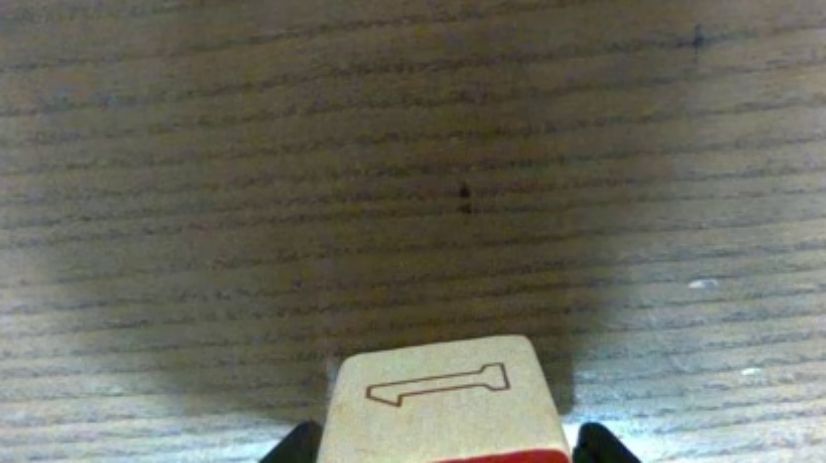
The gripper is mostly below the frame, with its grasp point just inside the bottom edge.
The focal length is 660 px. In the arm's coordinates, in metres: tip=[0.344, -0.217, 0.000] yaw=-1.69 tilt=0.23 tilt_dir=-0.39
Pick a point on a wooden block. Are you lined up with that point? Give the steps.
Wooden block: at (438, 401)
Going straight down, the gripper lands at: (438, 461)
Error right in the picture ~ -0.001 m
Error up in the picture ~ 0.015 m
Picture right, in the arm's axes = (cos(yaw), sin(yaw)) = (cos(-1.69), sin(-1.69)) = (-0.119, -0.993)
Picture up, in the arm's axes = (-sin(yaw), cos(yaw)) = (0.993, -0.119)
Move = error right * picture right + error up * picture up = -0.001 * (-0.119, -0.993) + 0.015 * (0.993, -0.119) = (0.015, -0.001) m
Target = tip + move = (0.344, -0.217) + (0.015, -0.001) = (0.359, -0.218) m
Length of the move = sqrt(0.015**2 + (-0.001)**2) = 0.015 m
Lined up (within 0.02 m)? 0.015 < 0.02, so yes
